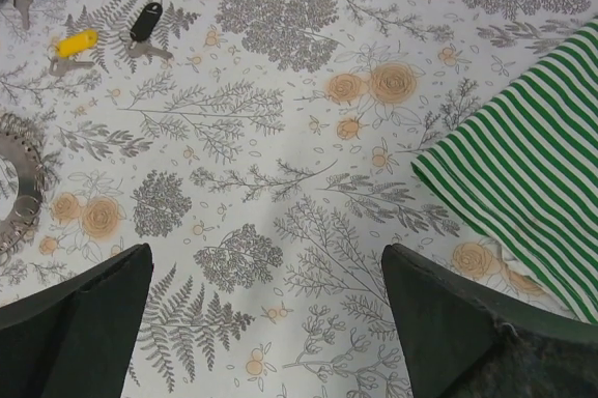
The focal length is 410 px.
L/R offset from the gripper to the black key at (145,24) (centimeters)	left: 12.8
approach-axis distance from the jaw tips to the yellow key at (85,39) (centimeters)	32.2
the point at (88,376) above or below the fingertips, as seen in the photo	below
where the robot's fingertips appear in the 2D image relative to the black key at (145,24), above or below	below
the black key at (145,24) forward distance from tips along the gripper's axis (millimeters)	323
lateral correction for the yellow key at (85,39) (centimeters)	left: 19.5
